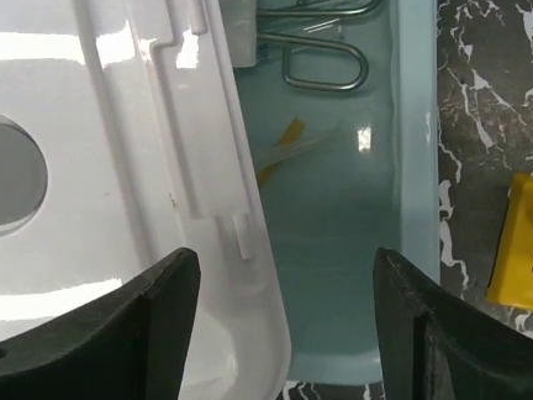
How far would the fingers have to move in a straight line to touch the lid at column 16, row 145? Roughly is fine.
0.08 metres
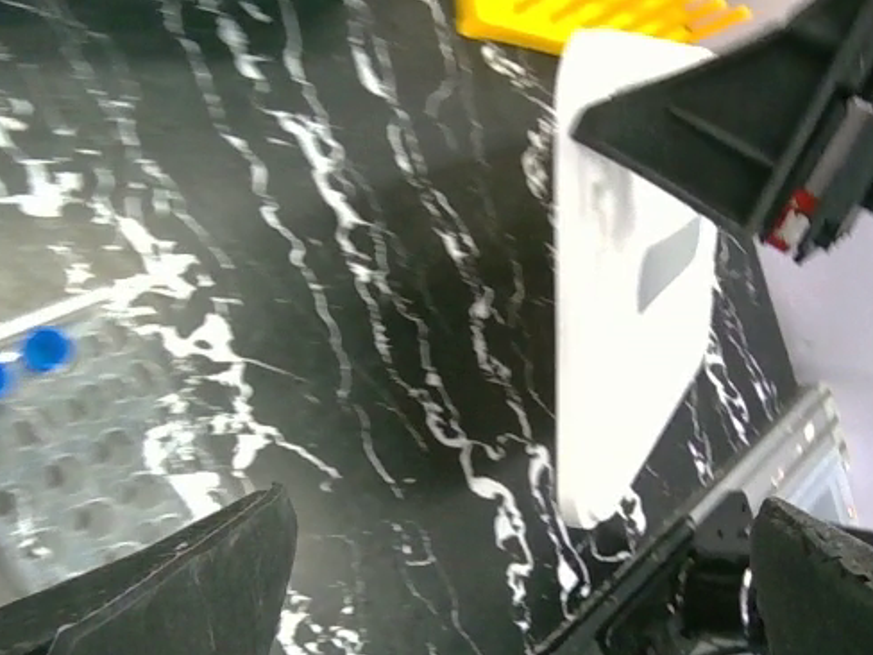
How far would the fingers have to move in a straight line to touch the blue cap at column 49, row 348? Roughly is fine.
0.22 metres
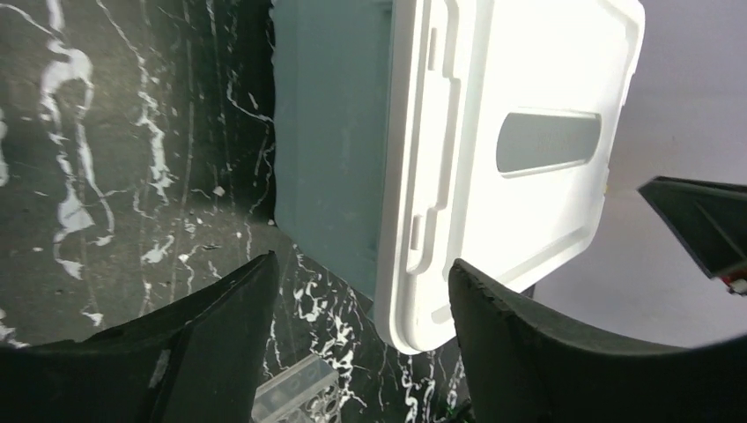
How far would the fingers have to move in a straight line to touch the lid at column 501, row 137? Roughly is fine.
0.10 metres
